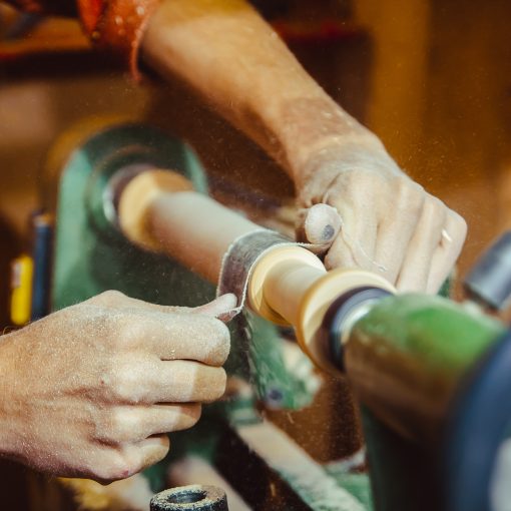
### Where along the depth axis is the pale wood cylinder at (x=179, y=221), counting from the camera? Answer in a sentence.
That's 94.7cm.

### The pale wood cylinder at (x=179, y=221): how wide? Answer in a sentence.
That'd be about 6.0cm.

